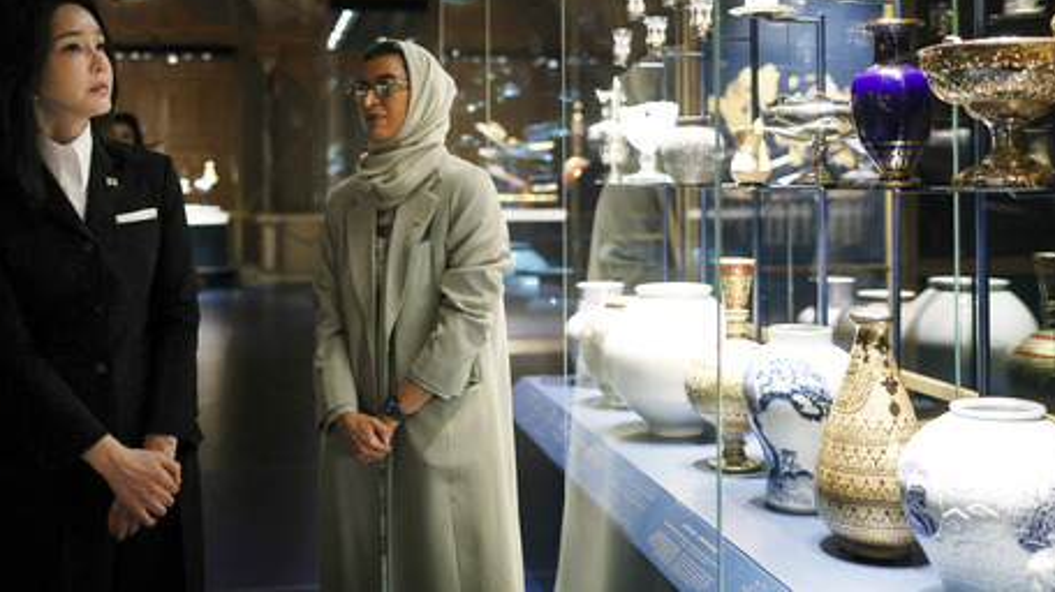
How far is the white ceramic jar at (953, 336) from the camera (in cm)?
233.4
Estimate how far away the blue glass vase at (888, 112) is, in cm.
180.0
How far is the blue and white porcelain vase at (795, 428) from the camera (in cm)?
190.7
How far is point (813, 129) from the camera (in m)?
2.10
